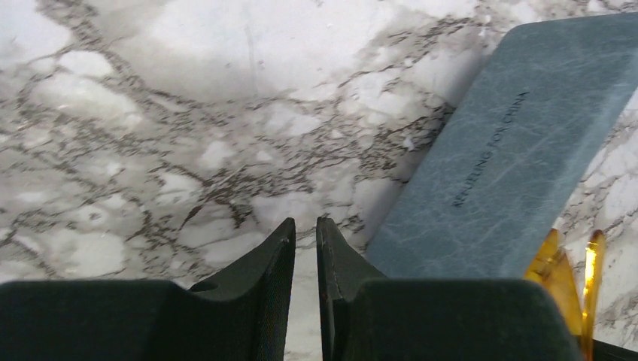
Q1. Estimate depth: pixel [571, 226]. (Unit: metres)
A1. around 0.286m

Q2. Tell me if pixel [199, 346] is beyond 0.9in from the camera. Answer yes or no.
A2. yes

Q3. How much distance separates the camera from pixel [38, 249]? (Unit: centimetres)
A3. around 13.6cm

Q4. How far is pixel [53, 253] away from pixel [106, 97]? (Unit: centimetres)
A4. around 7.1cm

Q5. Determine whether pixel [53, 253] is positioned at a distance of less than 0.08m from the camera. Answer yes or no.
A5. no

